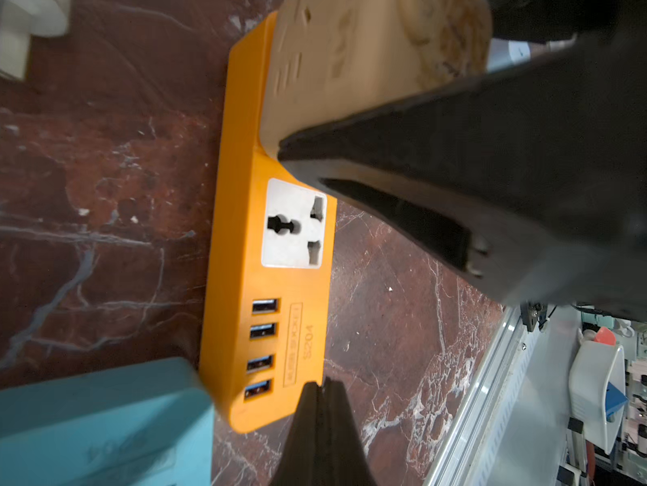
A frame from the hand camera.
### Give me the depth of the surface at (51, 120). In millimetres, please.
94

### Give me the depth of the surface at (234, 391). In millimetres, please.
103

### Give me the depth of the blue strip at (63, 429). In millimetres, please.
75

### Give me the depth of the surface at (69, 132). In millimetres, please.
97

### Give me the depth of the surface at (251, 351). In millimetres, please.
107

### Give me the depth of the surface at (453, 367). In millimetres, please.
286

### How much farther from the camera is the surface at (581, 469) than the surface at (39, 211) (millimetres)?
610

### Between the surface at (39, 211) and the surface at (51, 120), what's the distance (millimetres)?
30

